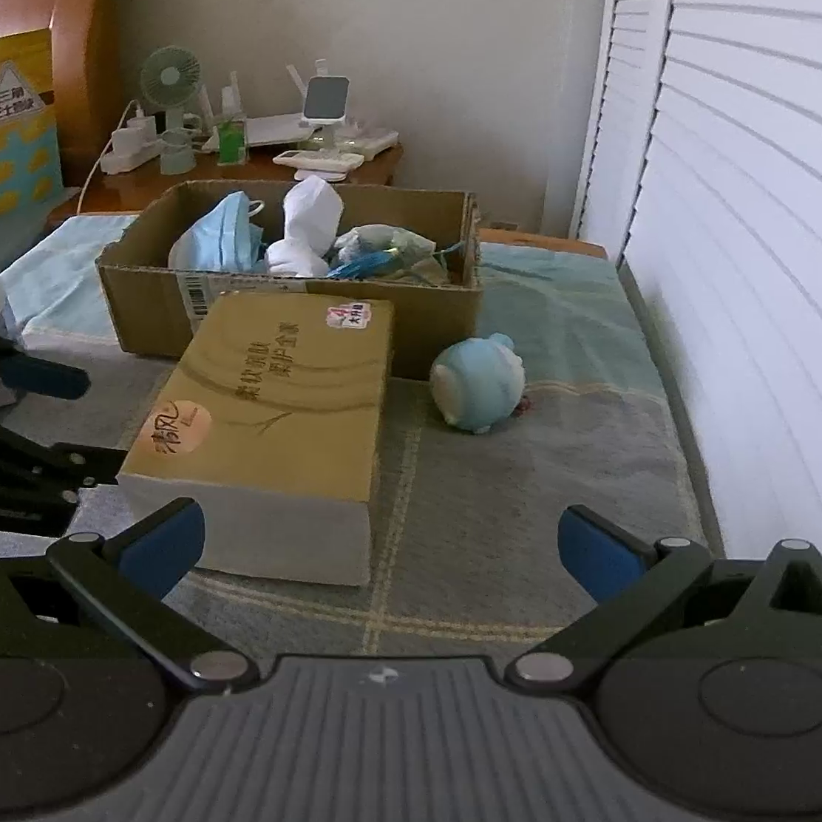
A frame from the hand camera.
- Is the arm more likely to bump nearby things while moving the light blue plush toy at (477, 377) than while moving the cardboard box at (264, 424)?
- no
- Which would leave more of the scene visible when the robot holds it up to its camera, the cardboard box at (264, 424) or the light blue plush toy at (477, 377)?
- the light blue plush toy
